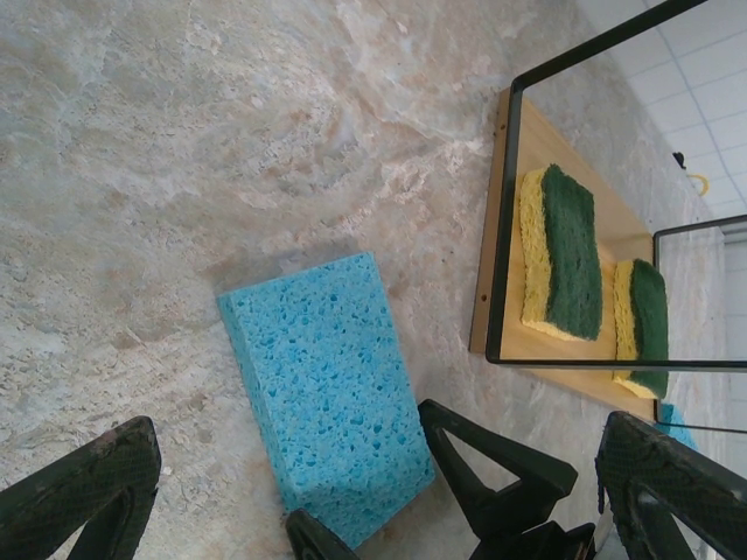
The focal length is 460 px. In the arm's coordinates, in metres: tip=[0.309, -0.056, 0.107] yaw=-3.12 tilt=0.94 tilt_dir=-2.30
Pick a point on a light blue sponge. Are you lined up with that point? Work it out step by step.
Light blue sponge: at (312, 335)
Spot straight below the gripper: (192, 402)
Offset right in the picture ≈ 0.044 m
Offset up in the picture ≈ 0.025 m
Picture right, in the arm's axes = (cos(yaw), sin(yaw)) = (cos(-3.12), sin(-3.12)) = (-1.000, -0.022)
Picture up, in the arm's axes = (-sin(yaw), cos(yaw)) = (0.022, -1.000)
Move = offset right × picture right + offset up × picture up = 0.044 × (-1.000, -0.022) + 0.025 × (0.022, -1.000) = (-0.043, -0.026) m
Goal = tip + move = (0.309, -0.056) + (-0.043, -0.026) = (0.266, -0.082) m
Distance to move = √((-0.043)² + (-0.026)²) = 0.050 m
Lined up (within 0.02 m)? 0.050 ≥ 0.02, so no
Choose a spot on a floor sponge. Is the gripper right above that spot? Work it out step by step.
Floor sponge: at (556, 207)
Spot straight below the gripper: (192, 402)
Offset right in the picture ≈ 0.218 m
Offset up in the picture ≈ 0.111 m
Picture right, in the arm's axes = (cos(yaw), sin(yaw)) = (cos(-3.12), sin(-3.12)) = (-1.000, -0.022)
Picture up, in the arm's axes = (-sin(yaw), cos(yaw)) = (0.022, -1.000)
Move = offset right × picture right + offset up × picture up = 0.218 × (-1.000, -0.022) + 0.111 × (0.022, -1.000) = (-0.216, -0.116) m
Goal = tip + move = (0.309, -0.056) + (-0.216, -0.116) = (0.093, -0.172) m
Distance to move = √((-0.216)² + (-0.116)²) = 0.245 m
Lined up (within 0.02 m)? 0.245 ≥ 0.02, so no
